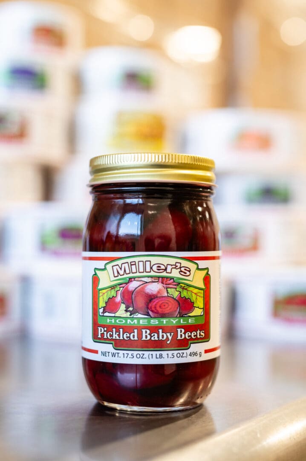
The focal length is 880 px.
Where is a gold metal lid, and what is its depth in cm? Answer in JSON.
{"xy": [151, 168], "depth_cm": 48.2}
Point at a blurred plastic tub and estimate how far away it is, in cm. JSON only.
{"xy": [122, 125], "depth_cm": 86.3}
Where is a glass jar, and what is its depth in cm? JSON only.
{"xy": [151, 282], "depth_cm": 47.6}
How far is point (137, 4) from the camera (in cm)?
109.1
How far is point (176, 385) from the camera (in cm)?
48.3
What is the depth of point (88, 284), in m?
0.499
